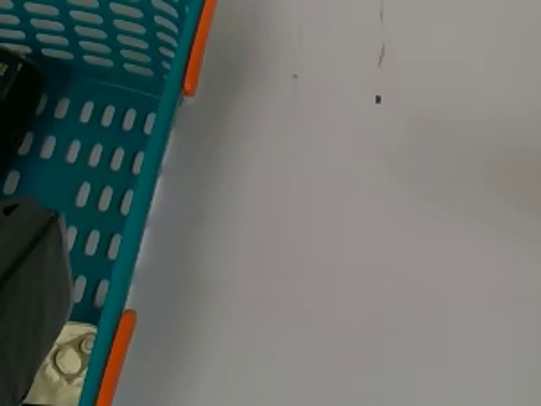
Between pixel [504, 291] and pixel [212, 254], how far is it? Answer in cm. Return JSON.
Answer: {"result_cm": 18.0}
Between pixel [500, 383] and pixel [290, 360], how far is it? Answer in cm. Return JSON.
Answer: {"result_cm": 12.5}
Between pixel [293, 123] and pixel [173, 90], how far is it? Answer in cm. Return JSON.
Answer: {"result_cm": 9.1}
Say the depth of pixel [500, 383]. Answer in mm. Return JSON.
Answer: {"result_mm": 408}
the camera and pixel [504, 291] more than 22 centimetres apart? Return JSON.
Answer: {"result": true}
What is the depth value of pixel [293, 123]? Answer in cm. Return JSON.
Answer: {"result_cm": 46.1}
